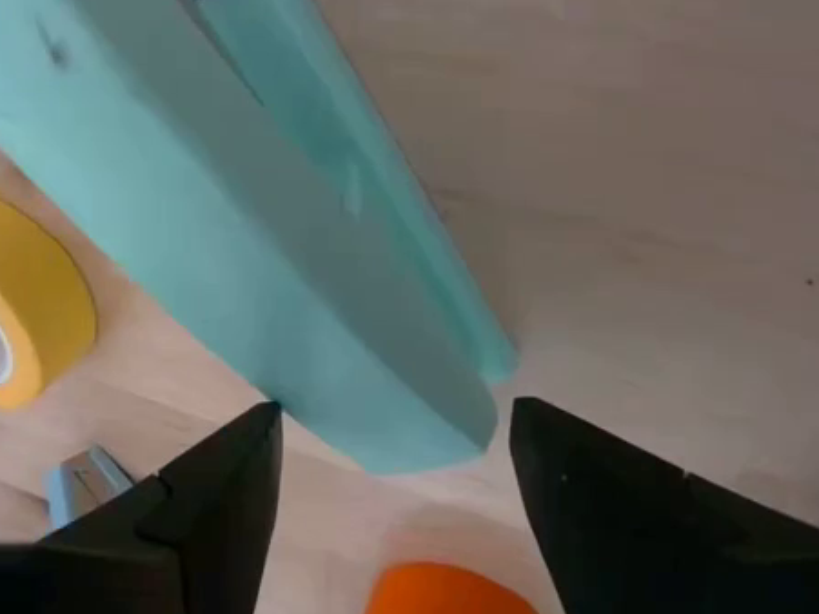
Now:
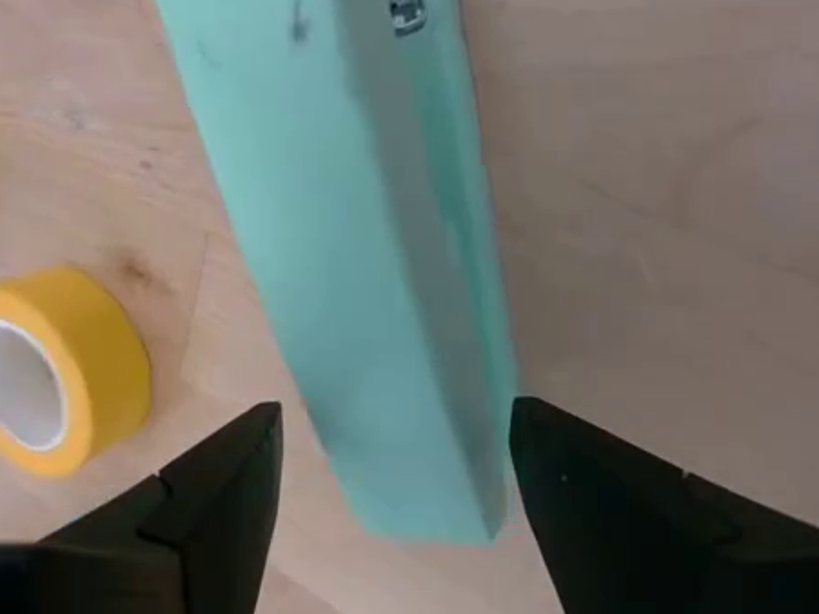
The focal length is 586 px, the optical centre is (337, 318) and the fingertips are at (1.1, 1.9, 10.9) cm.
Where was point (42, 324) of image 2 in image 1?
out of view
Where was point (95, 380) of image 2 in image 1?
[26, 310]
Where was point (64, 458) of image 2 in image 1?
[18, 391]
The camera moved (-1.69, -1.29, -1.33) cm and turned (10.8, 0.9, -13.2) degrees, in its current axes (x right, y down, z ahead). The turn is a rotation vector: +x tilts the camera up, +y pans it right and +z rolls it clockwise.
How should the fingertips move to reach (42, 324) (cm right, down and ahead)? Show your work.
Same point in image 1: out of view, so can't triangulate
Depth by eye ~ 16.5 cm
Right of the camera = (x - centre x) * depth / focal length = (42 - 337) * 16.5 / 586 = -8.3 cm
Down from the camera = (y - centre y) * depth / focal length = (324 - 318) * 16.5 / 586 = 0.2 cm
From the fingertips = (right, down, depth) - fingertips = (-8.3, 0.2, 16.5) - (1.1, 1.9, 10.9) = (-9.4, -1.7, 5.6) cm
Between the fingers? no
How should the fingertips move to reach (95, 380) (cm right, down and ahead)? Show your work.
Same point in image 1: (26, 310)
Lens distortion: small
Without the rotation = (26, 310) rotated by (-10.8, -0.9, 13.2) degrees = (10, 347)
Parallax in x = 10 - 95 = -85 px
Pixels from centre = 10 - 337 = -327 px
Depth = (focal length * move right - pixels from centre * move ahead) / parallax = (586 * (-1.69) - (-327) * (-1.33)) / (-85) = (-990.34 - 434.91) / (-85) = -1425.25 / (-85) = 16.8 cm
Right of the camera = (x - centre x) * depth / focal length = (95 - 337) * 16.8 / 586 = -6.9 cm
Down from the camera = (y - centre y) * depth / focal length = (380 - 318) * 16.8 / 586 = 1.8 cm
From the fingertips = (right, down, depth) - fingertips = (-6.9, 1.8, 16.8) - (1.1, 1.9, 10.9) = (-8.0, -0.1, 5.9) cm
Between the fingers? no
